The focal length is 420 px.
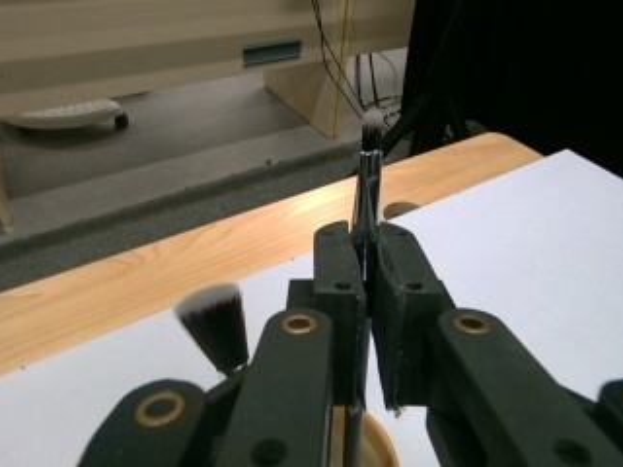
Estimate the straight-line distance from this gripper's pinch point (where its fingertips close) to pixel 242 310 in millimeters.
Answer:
66

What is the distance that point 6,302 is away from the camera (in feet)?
1.09

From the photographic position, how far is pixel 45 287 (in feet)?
1.14

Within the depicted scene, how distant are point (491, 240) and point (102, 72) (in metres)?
1.17

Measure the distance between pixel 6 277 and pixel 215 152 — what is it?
2.580 ft

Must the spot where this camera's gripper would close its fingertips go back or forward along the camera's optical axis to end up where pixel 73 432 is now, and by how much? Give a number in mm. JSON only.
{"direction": "forward", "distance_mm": 132}

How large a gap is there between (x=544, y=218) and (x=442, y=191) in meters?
0.11

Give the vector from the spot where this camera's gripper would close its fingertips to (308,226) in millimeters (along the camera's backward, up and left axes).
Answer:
(-307, 14, 14)

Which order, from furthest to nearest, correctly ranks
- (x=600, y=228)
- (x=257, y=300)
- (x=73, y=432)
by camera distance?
(x=600, y=228) → (x=257, y=300) → (x=73, y=432)

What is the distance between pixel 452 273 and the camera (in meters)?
0.35

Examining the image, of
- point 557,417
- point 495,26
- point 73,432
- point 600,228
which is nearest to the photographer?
point 557,417

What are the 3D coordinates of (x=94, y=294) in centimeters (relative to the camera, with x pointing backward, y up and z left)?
(-34.4, -5.0, 17.6)

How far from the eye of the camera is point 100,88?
1.19 m

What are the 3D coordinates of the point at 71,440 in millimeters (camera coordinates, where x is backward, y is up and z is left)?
(-242, -119, 137)

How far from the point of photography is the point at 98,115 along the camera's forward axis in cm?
159.9

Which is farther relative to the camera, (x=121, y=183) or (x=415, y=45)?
(x=121, y=183)

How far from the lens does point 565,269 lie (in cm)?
36.6

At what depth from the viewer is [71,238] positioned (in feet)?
4.10

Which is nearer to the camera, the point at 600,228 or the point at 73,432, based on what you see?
the point at 73,432

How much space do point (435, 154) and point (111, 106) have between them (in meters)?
1.49

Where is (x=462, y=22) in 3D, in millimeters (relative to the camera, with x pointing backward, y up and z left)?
(-1244, 630, -450)

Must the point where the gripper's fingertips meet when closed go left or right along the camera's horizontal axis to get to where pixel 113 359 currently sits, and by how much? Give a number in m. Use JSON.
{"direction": "left", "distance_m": 0.142}

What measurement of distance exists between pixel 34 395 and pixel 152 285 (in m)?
0.12

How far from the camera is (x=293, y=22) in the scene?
1364 millimetres

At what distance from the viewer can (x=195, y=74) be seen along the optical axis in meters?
1.30

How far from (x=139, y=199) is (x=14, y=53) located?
0.51 m
